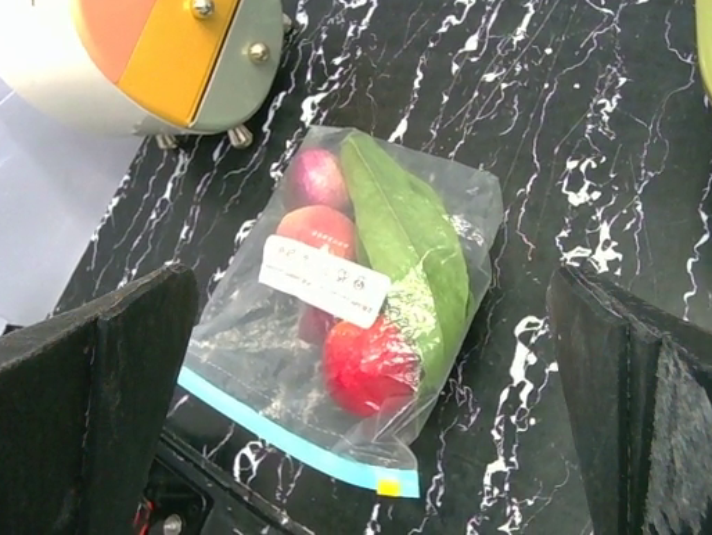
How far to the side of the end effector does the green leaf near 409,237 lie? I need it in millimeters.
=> 15 millimeters right, approximately.
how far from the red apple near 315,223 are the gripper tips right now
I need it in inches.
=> That's about 12.7 inches.
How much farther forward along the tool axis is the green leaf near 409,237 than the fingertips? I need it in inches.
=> I'd say 7.0 inches.
